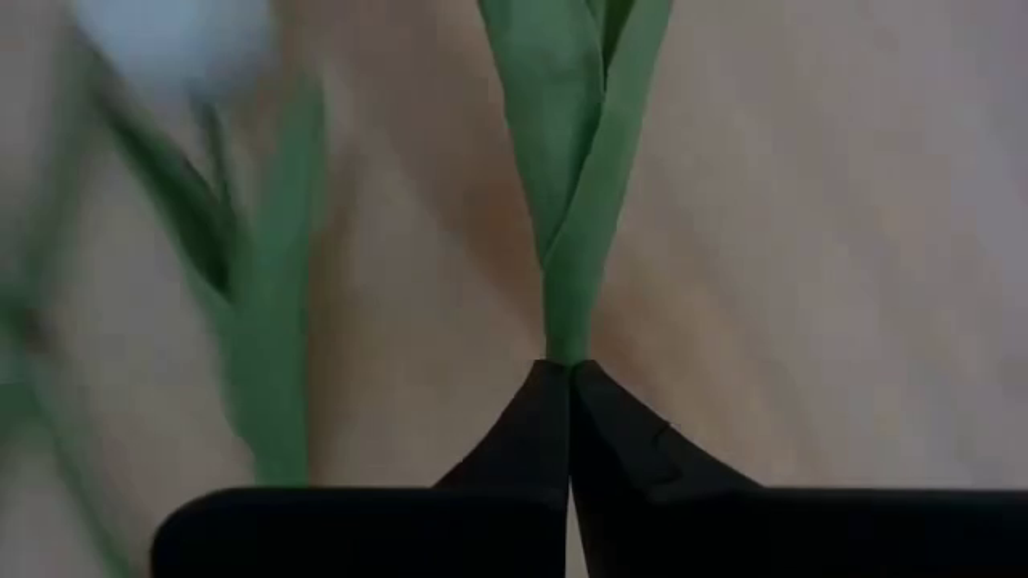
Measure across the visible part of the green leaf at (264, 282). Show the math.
Actual size ≈ 1.8 cm
Edge pixels: (235, 280), (307, 285)
Apparent size = √((307 − 235)² + (285 − 280)²) = 72 px
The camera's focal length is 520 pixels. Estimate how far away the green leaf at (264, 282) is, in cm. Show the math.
Distance = focal length × actual size / apparent size = 520 × 1.8 / 72 = 13.0 cm
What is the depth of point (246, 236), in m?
0.130
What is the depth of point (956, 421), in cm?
15.0
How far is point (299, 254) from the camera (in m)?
0.132
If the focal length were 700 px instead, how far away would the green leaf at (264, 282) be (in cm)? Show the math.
Distance = focal length × actual size / apparent size = 700 × 1.8 / 72 = 17.5 cm
